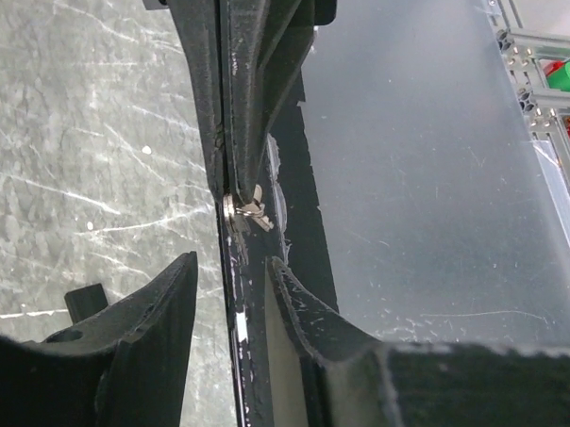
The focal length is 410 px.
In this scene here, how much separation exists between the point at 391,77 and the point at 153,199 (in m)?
0.39

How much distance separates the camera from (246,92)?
115 millimetres

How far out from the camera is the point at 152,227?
0.43m

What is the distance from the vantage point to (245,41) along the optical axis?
4.35 inches

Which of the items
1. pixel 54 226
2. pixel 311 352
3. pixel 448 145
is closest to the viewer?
pixel 311 352

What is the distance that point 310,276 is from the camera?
464 millimetres

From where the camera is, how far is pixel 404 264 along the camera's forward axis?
1.686ft

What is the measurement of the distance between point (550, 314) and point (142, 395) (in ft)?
2.07

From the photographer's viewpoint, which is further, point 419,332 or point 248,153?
point 419,332

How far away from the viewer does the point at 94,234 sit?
40.3 cm

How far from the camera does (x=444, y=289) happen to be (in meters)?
0.52

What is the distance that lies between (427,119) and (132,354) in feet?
2.01

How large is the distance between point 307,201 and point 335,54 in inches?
9.34

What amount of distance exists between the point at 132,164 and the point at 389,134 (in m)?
0.34

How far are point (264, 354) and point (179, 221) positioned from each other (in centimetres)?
16.9

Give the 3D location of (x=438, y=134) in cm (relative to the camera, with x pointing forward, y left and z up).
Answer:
(60.8, -21.9, 11.4)

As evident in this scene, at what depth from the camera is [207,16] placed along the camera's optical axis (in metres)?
0.11

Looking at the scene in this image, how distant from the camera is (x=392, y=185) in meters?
0.55

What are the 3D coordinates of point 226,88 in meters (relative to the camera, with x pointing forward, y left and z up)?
(0.115, 0.017, 0.036)

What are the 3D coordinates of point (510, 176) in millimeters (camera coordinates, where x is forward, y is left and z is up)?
(628, -329, 54)

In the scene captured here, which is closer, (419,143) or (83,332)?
(83,332)

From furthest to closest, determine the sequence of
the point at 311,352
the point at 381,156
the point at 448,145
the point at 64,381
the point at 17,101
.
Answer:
1. the point at 448,145
2. the point at 381,156
3. the point at 17,101
4. the point at 311,352
5. the point at 64,381

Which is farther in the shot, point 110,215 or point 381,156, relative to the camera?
point 381,156
